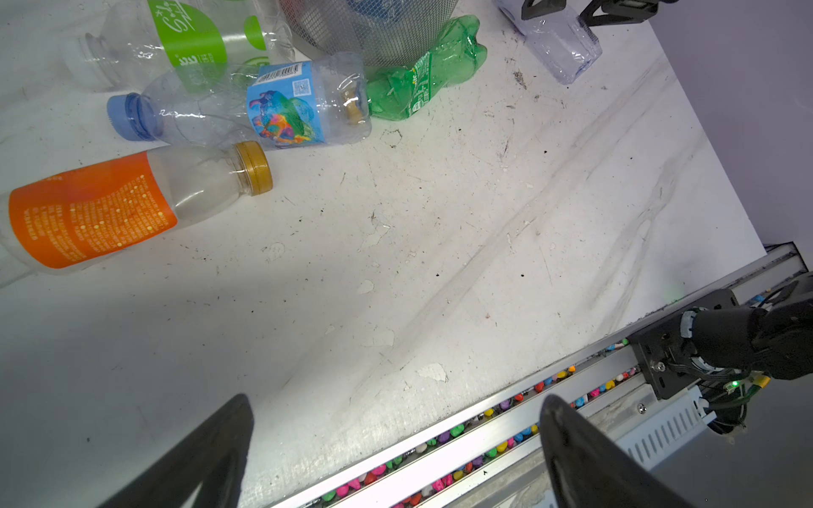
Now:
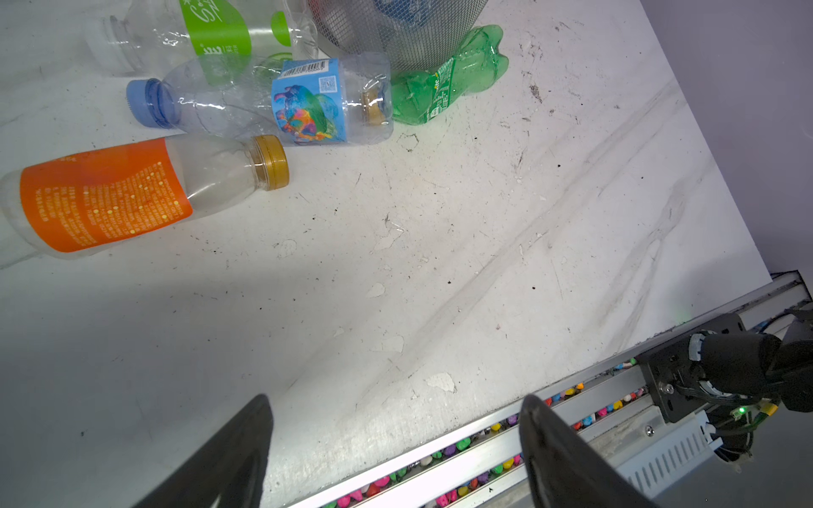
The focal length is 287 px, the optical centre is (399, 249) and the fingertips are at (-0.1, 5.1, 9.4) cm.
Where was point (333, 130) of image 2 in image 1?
[311, 133]
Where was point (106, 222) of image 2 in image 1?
[94, 237]
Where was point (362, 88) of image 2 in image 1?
[336, 89]
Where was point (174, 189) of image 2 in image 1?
[158, 201]
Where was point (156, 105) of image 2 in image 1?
[137, 119]
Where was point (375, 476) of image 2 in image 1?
[371, 465]
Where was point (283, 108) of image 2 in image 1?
[259, 114]
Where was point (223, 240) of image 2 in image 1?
[212, 247]
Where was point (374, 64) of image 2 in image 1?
[347, 64]
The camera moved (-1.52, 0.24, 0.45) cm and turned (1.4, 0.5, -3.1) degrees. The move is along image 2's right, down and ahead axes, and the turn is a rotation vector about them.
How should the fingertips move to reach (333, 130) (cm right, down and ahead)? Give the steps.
In image 1: (311, 133)
Lens distortion: small
Corrected for the turn = (311, 133) rotated by (-1.4, -0.5, 3.1) degrees = (315, 136)
Disparity in x = 315 − 333 = -18 px
Pixels from centre = 315 − 399 = -84 px
Depth = (focal length × move right − pixels from centre × move ahead) / disparity = (287 × (-1.52) − (-84) × 0.45) / (-18) = (-436.24 − (-37.8)) / (-18) = -398.44 / (-18) = 22.1 cm
Right of the camera ≈ -5.0 cm
Down from the camera ≈ -8.6 cm
From the fingertips = (right, down, depth) − fingertips = (-5.0, -8.6, 22.1) − (-0.1, 5.1, 9.4) = (-4.9, -13.7, 12.7) cm
Between the fingers? no
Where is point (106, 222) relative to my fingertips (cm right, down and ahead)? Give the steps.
In image 1: (94, 237)
Lens distortion: small, but non-square pixels can throw off triangulation
Estimated depth ≈ 17.1 cm
Right of the camera = (x − centre x) × depth / focal length = (106 − 399) × 17.1 / 287 = -17.5 cm
Down from the camera = (y − centre y) × depth / focal length = (222 − 249) × 17.1 / 287 = -1.6 cm
From the fingertips = (right, down, depth) − fingertips = (-17.5, -1.6, 17.1) − (-0.1, 5.1, 9.4) = (-17.4, -6.7, 7.7) cm
Between the fingers? no
